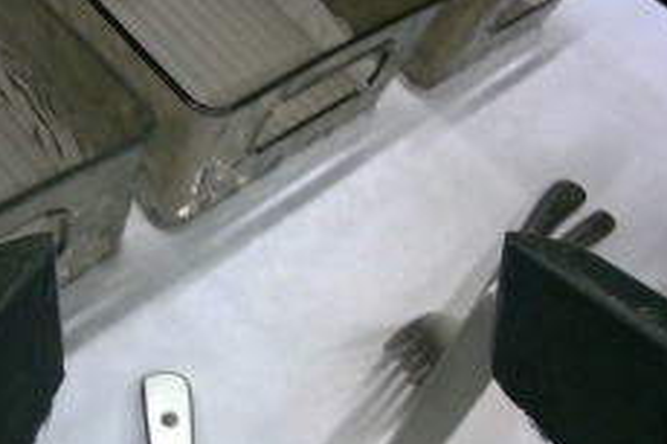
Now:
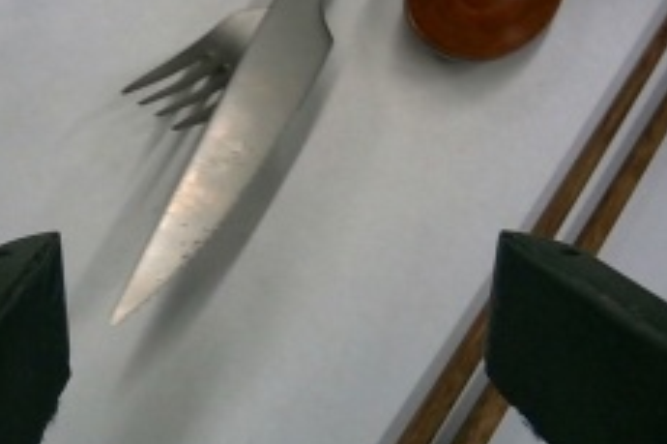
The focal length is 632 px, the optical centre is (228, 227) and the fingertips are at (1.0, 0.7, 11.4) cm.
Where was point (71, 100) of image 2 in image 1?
[318, 333]
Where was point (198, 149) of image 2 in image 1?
[410, 402]
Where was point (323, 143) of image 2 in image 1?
[476, 424]
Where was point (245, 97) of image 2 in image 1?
[447, 377]
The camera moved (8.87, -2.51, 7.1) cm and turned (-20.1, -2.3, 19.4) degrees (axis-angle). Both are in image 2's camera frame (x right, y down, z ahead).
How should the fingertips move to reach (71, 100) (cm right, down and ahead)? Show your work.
In image 1: (318, 333)
Lens distortion: small
Without the rotation = (318, 333) rotated by (20.1, 2.3, -19.4) degrees = (338, 72)
Shift in x = 338 − 71 = 267 px
Pixels from centre = 338 − 228 = 110 px
Depth = (focal length × move right − pixels from centre × move ahead) / shift = (632 × 8.87 − 110 × 7.1) / 267 = (5605.84 − 781) / 267 = 4824.84 / 267 = 18.1 cm
Right of the camera = (x − centre x) × depth / focal length = (71 − 228) × 18.1 / 632 = -4.5 cm
Down from the camera = (y − centre y) × depth / focal length = (100 − 227) × 18.1 / 632 = -3.6 cm
From the fingertips = (right, down, depth) − fingertips = (-4.5, -3.6, 18.1) − (1.0, 0.7, 11.4) = (-5.5, -4.3, 6.7) cm
If I closed now, would that point be between the fingertips? no
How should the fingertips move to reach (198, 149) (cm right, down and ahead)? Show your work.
In image 1: (410, 402)
Lens distortion: small
Without the rotation = (410, 402) rotated by (20.1, 2.3, -19.4) degrees = (445, 107)
Shift in x = 445 − 198 = 247 px
Pixels from centre = 445 − 228 = 217 px
Depth = (focal length × move right − pixels from centre × move ahead) / shift = (632 × 8.87 − 217 × 7.1) / 247 = (5605.84 − 1540.7) / 247 = 4065.14 / 247 = 16.5 cm
Right of the camera = (x − centre x) × depth / focal length = (198 − 228) × 16.5 / 632 = -0.8 cm
Down from the camera = (y − centre y) × depth / focal length = (149 − 227) × 16.5 / 632 = -2.0 cm
From the fingertips = (right, down, depth) − fingertips = (-0.8, -2.0, 16.5) − (1.0, 0.7, 11.4) = (-1.8, -2.7, 5.1) cm
If I closed now, would that point be between the fingertips? no
